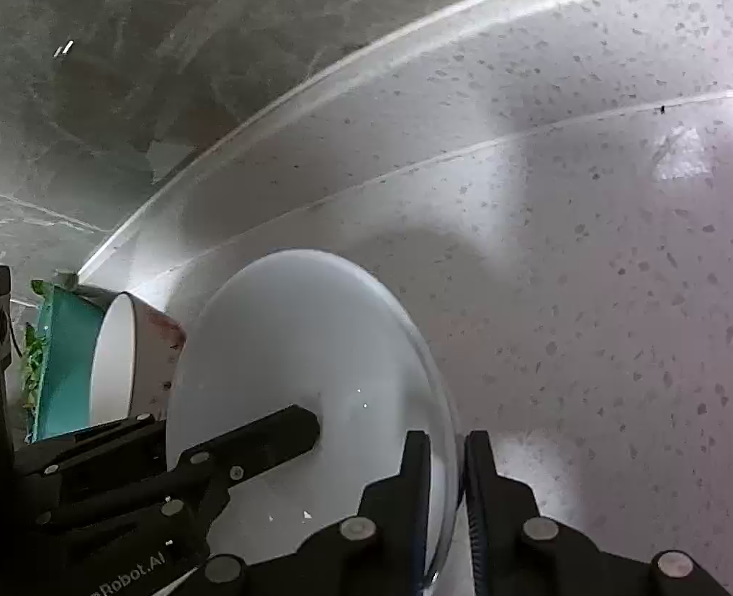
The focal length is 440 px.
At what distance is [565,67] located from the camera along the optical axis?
134 millimetres

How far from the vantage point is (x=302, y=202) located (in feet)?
0.825

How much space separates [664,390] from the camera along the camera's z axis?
109 mm

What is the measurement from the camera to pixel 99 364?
11.67 inches

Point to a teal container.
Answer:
(60, 366)

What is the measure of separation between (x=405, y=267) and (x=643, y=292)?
10.0cm

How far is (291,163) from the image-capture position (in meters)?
0.223

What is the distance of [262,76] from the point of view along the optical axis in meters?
0.181

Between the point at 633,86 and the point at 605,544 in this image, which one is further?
the point at 633,86

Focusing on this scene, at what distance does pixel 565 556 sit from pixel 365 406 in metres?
0.094

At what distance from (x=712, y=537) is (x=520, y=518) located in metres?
0.075

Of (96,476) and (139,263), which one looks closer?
(96,476)

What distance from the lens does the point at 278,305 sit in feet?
0.487

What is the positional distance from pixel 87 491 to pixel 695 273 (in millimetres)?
219

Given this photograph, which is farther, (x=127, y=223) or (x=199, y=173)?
(x=127, y=223)

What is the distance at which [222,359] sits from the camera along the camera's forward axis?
0.162 meters

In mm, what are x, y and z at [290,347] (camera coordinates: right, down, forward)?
(-27, 17, 156)

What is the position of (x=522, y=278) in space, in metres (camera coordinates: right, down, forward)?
(0.056, -0.007, 0.152)
